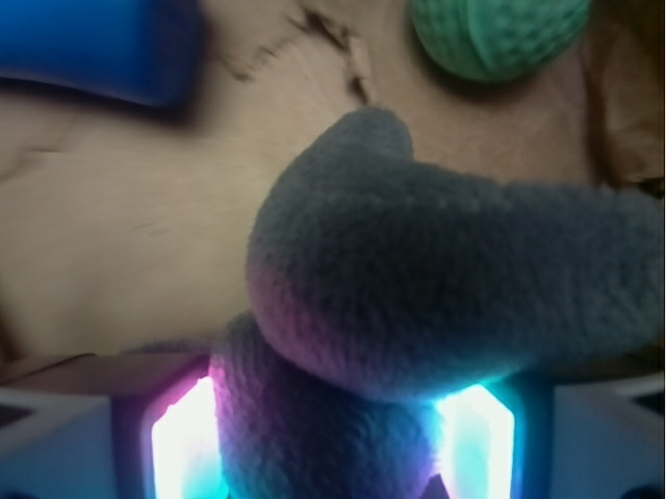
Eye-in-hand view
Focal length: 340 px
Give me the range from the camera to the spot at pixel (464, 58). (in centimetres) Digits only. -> 7.1
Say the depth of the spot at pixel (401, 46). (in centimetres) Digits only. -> 8.5
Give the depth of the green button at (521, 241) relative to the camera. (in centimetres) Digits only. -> Not in the image.
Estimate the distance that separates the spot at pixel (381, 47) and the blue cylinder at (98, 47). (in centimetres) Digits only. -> 6.4
